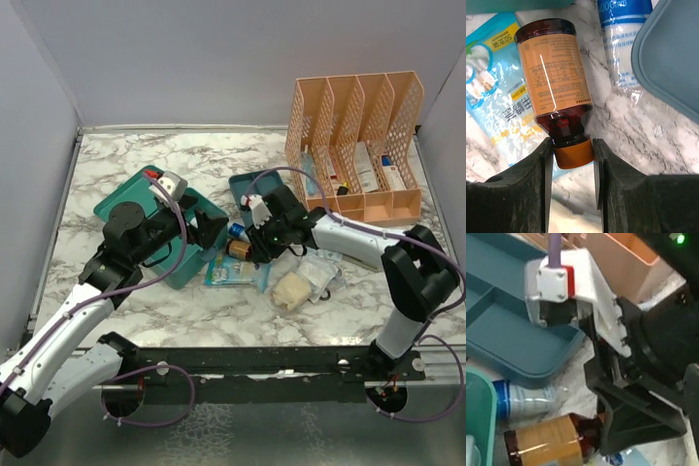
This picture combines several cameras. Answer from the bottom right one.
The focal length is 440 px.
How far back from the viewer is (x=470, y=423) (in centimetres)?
35.8

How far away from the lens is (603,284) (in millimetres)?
298

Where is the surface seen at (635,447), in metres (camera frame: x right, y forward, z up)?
(0.048, 0.411, -0.089)

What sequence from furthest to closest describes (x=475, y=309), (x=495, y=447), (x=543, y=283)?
(x=475, y=309), (x=495, y=447), (x=543, y=283)

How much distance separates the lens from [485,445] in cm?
31.4

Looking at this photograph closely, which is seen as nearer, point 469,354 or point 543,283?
point 543,283

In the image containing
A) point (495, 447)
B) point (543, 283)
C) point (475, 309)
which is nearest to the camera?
point (543, 283)

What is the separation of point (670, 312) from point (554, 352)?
176mm

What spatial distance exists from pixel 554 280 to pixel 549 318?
0.026 m

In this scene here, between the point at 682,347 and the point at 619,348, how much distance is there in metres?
0.041

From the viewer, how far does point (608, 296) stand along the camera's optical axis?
29.9cm

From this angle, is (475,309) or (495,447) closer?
(495,447)

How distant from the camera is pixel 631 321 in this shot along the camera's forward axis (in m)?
0.314

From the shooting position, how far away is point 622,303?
31.9 centimetres

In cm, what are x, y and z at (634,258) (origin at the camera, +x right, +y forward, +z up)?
(5.3, 45.1, 9.4)

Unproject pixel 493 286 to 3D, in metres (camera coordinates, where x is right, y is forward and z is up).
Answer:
(-0.091, 0.452, 0.065)

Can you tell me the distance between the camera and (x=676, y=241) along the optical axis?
9.12 inches

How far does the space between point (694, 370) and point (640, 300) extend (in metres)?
0.374

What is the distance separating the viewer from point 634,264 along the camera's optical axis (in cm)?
45.6

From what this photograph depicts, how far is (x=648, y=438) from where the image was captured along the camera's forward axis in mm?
359

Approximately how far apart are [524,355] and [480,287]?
0.093m

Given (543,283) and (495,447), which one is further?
(495,447)

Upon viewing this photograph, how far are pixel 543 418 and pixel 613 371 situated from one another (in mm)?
161
